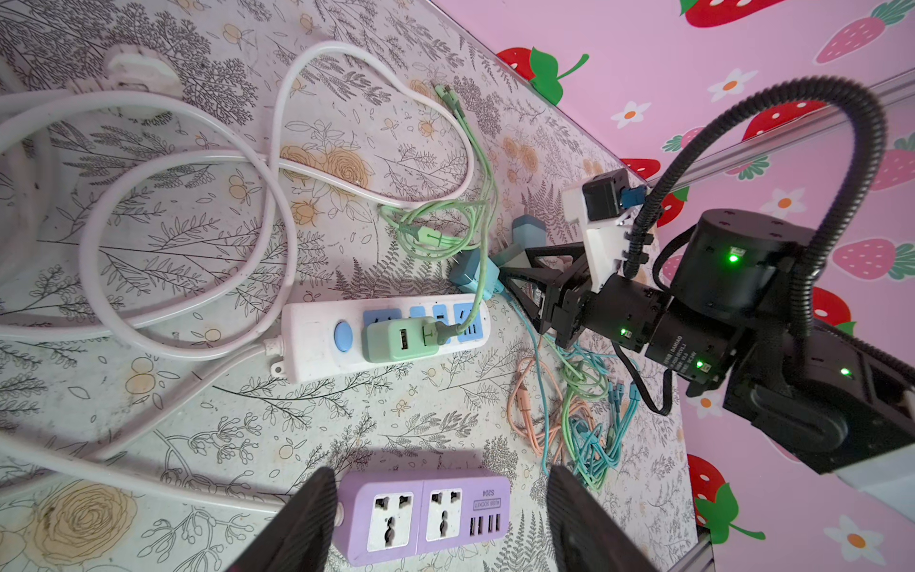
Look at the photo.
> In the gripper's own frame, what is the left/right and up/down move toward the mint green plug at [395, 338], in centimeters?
3.3 cm left, 2.8 cm down
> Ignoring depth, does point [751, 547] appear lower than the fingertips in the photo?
yes
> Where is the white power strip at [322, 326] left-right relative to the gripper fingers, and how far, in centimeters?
8.6 cm left
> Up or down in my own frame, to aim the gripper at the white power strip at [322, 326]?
down
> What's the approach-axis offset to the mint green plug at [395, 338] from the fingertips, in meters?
0.110 m
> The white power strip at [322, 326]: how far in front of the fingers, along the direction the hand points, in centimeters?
12.7 cm
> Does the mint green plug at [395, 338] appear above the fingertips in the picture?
yes
